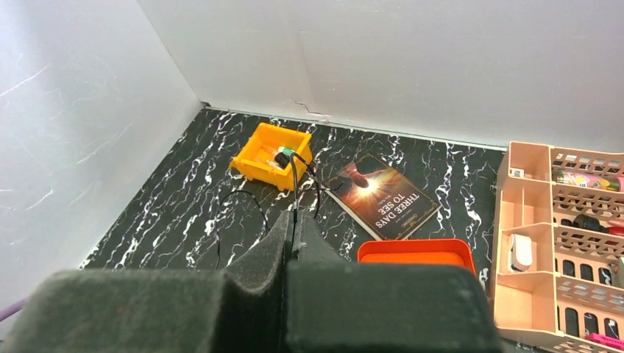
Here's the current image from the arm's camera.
the point at <132, 154> camera distance (centimeters):
83.0
depth reading for the point at <162, 93> (centimeters):
87.5
range the point at <539, 292> to the point at <123, 143> (centimeters):
92.3
the point at <421, 223> camera depth (centimeters):
61.1
